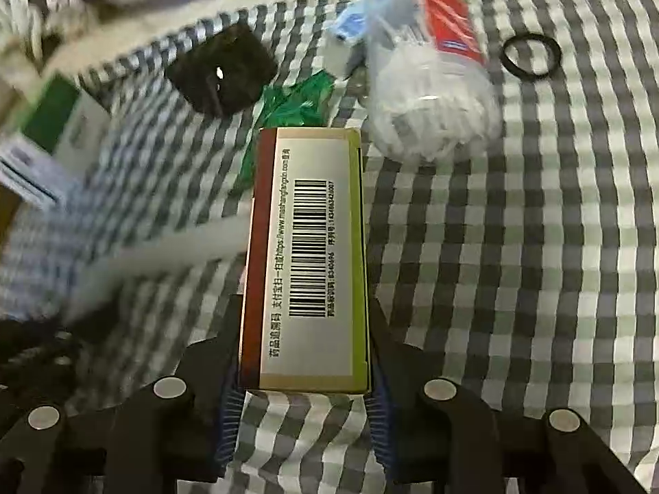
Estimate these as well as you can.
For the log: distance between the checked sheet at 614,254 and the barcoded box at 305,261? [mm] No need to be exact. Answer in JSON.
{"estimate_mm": 144}

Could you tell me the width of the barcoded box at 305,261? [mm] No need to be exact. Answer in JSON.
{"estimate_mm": 27}

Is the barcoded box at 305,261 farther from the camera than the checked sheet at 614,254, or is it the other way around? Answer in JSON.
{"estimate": "checked sheet"}

